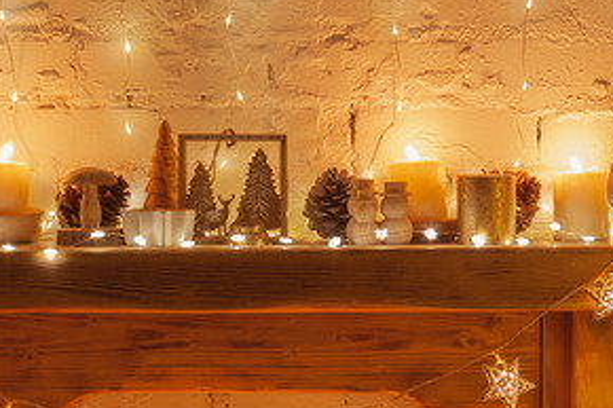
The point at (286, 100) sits 7.1 feet from the camera.
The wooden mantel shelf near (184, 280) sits 6.4 feet from the camera.
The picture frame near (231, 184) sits 7.1 feet from the camera.
